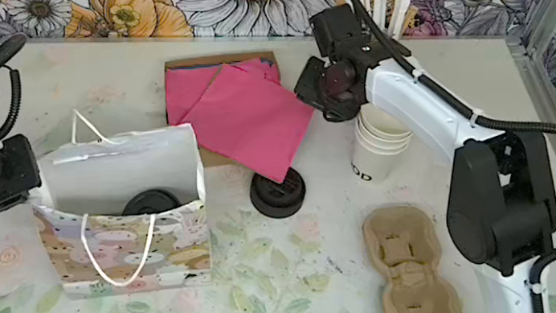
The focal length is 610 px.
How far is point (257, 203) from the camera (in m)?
0.986
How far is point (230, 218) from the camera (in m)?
0.984
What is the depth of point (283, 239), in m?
0.965
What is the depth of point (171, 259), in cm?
80.5
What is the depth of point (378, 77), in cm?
73.2
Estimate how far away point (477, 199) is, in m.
0.585
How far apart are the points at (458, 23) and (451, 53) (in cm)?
7.0
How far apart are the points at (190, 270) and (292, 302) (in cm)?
16.3
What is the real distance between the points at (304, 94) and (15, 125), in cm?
45.4
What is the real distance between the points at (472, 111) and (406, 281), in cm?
34.4
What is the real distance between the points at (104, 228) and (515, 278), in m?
0.446
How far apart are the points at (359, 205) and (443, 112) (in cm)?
38.7
